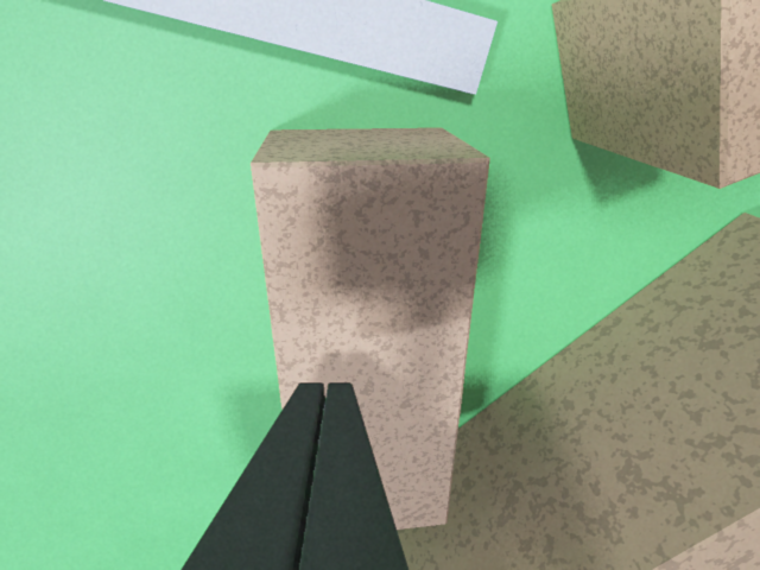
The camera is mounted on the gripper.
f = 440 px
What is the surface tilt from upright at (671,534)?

approximately 0 degrees

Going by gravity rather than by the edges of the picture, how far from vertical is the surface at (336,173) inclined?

approximately 90 degrees

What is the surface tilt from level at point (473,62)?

approximately 0 degrees

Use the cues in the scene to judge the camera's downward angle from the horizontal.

approximately 61 degrees

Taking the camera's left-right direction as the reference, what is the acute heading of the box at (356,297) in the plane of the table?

approximately 90 degrees

